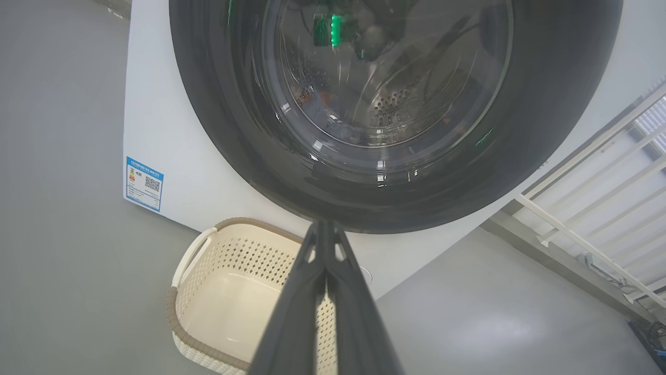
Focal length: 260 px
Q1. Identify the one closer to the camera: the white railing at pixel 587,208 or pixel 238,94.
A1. Closer: pixel 238,94

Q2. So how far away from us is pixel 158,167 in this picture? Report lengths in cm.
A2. About 43.2 centimetres.

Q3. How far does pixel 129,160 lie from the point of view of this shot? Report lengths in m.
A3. I'd estimate 0.429 metres.

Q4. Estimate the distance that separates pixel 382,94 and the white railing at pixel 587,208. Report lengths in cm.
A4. Looks like 185.2 centimetres.

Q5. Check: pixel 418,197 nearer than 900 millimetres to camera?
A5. yep

